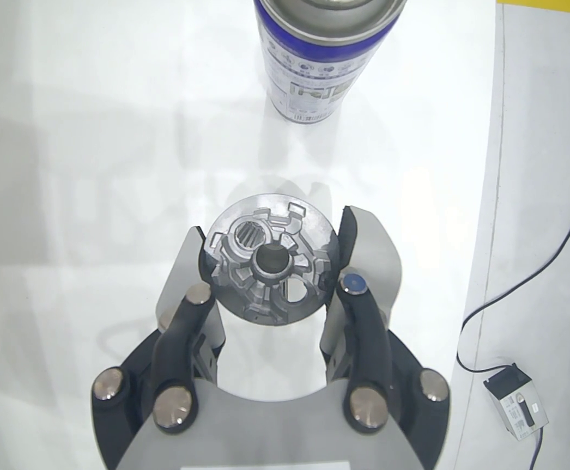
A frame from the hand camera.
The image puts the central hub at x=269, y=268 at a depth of 10.2 cm.
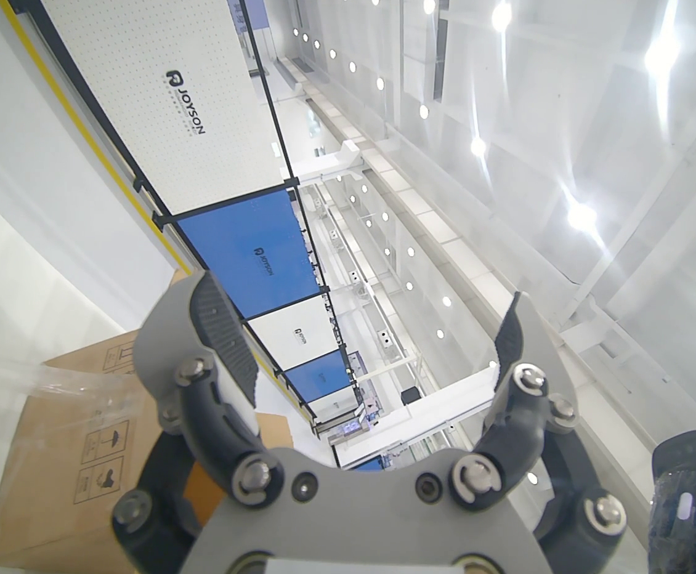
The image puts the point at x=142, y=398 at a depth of 33.6 cm.
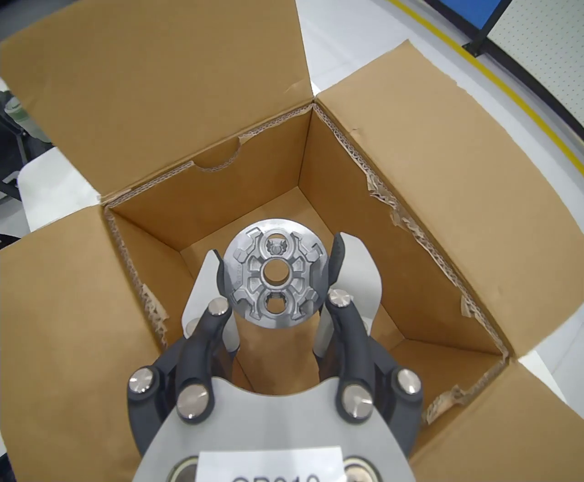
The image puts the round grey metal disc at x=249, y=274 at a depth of 11.7 cm.
